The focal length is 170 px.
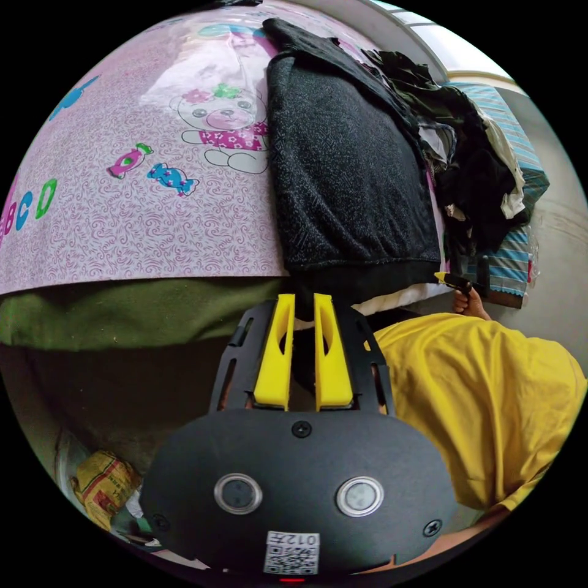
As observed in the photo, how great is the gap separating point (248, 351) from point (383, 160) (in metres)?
0.300

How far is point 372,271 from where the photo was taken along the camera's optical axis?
0.617 feet

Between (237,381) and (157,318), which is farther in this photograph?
(157,318)

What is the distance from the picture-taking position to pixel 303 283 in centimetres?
14.2

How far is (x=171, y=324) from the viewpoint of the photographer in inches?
3.90

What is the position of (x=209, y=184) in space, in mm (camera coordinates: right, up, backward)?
(-61, 80, -96)

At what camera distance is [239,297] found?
124 mm

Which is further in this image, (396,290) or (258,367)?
(396,290)

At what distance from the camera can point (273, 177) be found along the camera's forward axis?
0.381 feet

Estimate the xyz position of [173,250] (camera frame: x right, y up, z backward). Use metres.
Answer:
(-0.080, 0.031, -0.092)

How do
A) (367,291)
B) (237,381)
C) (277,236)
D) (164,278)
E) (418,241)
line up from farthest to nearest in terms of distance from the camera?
(418,241)
(367,291)
(277,236)
(164,278)
(237,381)

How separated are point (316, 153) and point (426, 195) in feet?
1.205

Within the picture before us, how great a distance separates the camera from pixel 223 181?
101mm

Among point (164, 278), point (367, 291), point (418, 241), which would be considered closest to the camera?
point (164, 278)

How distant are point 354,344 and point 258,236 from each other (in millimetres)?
99

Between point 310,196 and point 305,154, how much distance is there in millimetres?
50

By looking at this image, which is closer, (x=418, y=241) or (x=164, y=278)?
(x=164, y=278)

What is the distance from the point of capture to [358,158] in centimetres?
14.3

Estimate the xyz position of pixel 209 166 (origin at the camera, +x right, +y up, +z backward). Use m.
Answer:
(-0.063, 0.095, -0.092)

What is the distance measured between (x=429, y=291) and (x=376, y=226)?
35.1 cm

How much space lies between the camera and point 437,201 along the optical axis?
1.349 feet

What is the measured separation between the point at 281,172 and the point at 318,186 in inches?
1.57

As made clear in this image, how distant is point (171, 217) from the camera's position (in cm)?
8.7
